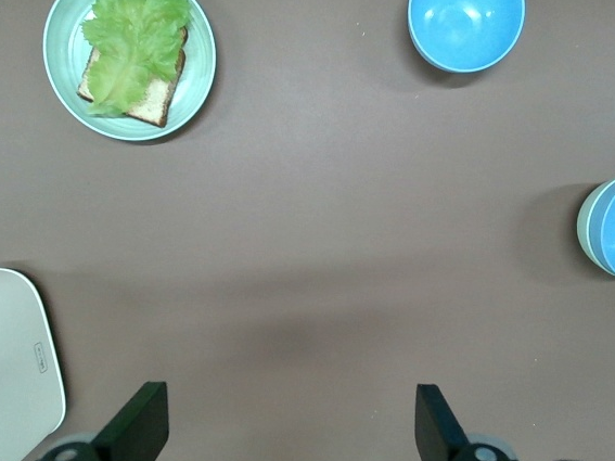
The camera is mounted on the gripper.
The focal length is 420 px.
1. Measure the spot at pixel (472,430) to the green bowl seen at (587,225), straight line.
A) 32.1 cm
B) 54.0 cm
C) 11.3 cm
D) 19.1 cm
A
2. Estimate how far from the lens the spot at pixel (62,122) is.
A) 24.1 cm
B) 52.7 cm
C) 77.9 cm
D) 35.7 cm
B
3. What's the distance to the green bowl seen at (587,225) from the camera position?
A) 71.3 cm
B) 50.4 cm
B
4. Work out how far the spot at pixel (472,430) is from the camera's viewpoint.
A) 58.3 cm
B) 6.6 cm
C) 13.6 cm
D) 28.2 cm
A
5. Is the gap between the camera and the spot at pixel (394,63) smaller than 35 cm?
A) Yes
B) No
B
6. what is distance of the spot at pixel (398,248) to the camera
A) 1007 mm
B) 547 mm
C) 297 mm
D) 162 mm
B
